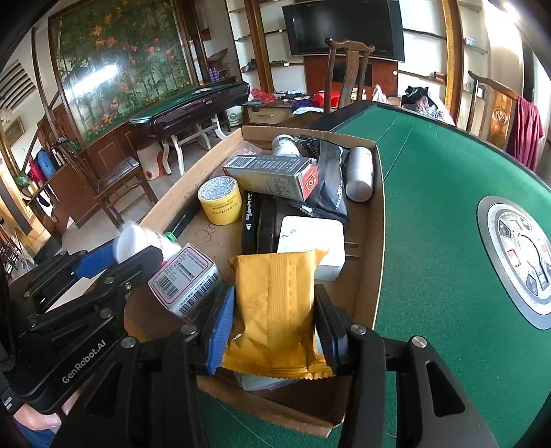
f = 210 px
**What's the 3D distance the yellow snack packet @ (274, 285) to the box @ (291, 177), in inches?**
3.4 in

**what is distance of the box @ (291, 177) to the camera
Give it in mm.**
158 mm

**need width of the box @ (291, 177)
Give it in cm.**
3.6 cm

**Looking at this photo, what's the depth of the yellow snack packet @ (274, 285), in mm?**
109 mm

